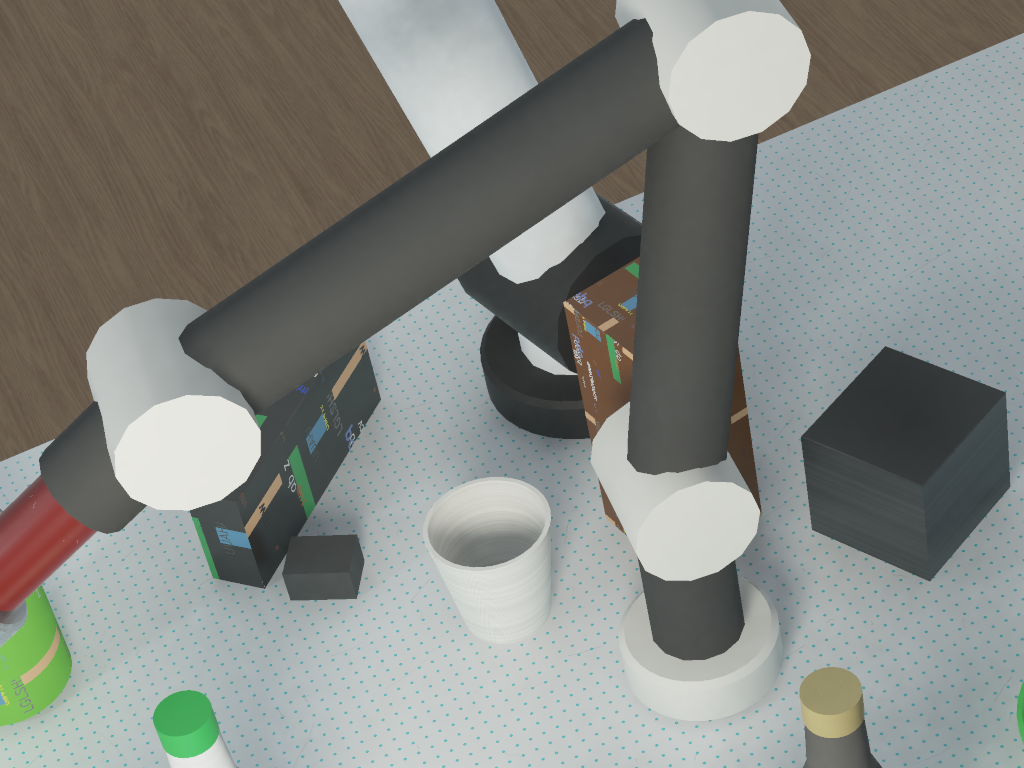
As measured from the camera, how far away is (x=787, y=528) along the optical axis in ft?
5.39

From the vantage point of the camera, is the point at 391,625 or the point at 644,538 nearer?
the point at 644,538

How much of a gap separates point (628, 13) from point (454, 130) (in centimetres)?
28.6

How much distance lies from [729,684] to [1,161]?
2283mm

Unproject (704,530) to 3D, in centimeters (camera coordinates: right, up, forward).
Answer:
(10.7, -8.1, 144.3)

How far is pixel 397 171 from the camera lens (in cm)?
342.5

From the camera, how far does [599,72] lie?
1263 mm

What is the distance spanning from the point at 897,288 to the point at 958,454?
0.26 meters

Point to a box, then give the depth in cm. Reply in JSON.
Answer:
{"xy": [907, 462], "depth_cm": 155.3}

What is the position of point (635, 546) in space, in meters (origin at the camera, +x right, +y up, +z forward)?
(0.068, -0.090, 1.437)

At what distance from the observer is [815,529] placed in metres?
1.64

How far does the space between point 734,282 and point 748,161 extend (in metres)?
0.07

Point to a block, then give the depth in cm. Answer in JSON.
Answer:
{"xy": [323, 567], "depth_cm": 165.1}

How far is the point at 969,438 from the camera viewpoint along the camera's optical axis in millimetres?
1565

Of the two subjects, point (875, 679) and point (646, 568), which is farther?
point (875, 679)

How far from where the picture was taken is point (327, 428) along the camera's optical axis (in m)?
1.73

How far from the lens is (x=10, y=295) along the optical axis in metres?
3.36

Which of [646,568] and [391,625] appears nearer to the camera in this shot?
[646,568]

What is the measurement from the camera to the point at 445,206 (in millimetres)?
1264
